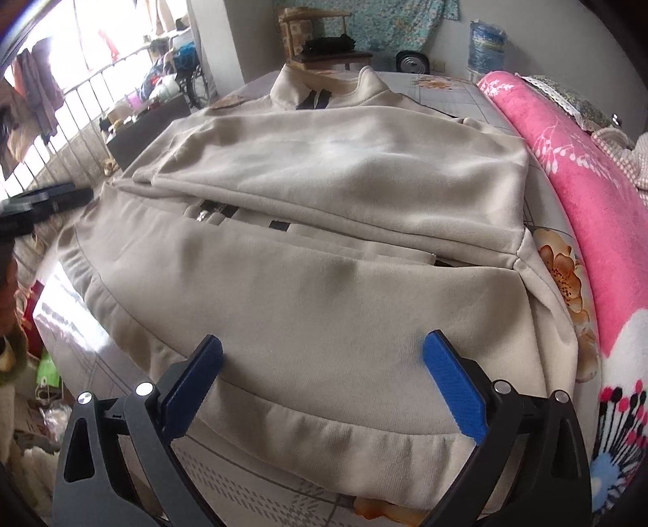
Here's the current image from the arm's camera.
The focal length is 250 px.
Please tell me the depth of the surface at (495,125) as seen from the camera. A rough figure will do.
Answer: roughly 236 millimeters
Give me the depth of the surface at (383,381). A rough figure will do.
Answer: roughly 102 millimeters
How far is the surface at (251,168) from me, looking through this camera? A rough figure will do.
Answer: roughly 195 millimeters
